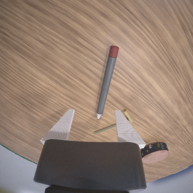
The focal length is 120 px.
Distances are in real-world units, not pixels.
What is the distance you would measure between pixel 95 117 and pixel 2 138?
435mm

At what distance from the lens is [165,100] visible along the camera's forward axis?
0.184m

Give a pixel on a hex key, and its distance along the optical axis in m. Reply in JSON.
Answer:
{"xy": [113, 125], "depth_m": 0.223}

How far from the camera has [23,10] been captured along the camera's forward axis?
0.106 m

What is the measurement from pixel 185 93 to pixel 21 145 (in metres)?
0.520

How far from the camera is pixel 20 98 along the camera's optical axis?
202mm

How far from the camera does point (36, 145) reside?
1.055 feet

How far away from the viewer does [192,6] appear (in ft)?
0.274

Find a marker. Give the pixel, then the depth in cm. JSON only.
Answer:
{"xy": [107, 79], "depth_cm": 15.5}

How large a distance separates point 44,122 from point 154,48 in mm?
256

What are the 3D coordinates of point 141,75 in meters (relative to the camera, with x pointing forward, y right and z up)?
(0.159, 0.066, 0.032)

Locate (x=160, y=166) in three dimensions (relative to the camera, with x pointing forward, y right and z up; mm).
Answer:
(423, 301, -339)

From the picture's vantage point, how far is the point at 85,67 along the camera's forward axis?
158 mm

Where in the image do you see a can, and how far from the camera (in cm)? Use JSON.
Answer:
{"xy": [154, 152], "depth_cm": 24.7}

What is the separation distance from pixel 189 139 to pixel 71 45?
42.2 centimetres

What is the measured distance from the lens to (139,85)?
169 millimetres

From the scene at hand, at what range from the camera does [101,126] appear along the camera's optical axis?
0.234 metres
